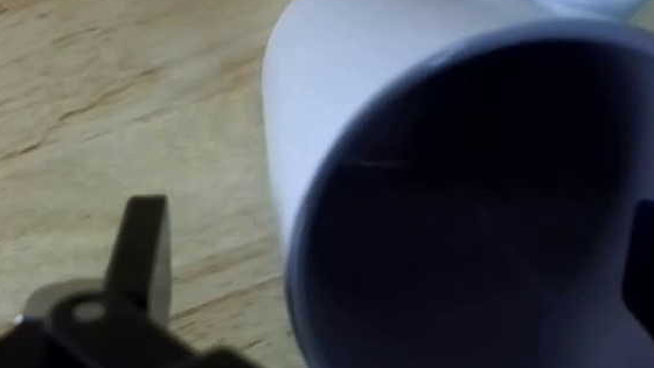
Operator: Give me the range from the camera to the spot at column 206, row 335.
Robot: 29.3 centimeters.
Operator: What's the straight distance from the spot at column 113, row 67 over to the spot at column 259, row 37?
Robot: 4.5 centimeters.
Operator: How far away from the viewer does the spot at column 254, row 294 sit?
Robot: 28.9 centimeters.
